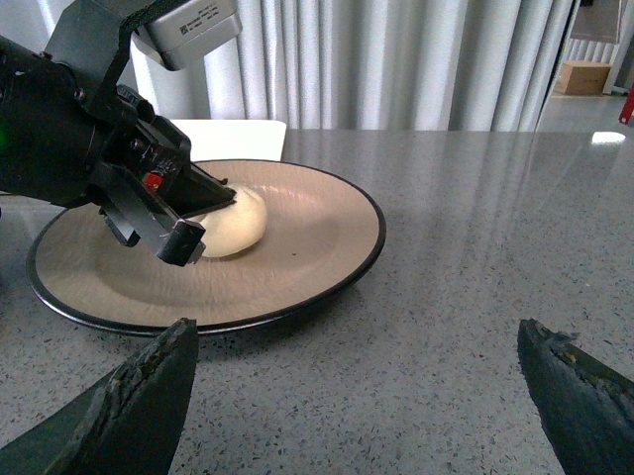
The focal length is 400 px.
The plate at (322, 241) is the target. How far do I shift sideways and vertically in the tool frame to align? left: 0.5 cm and down: 7.1 cm
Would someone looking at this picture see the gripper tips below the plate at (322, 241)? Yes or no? yes
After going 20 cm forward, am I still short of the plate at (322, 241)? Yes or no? no
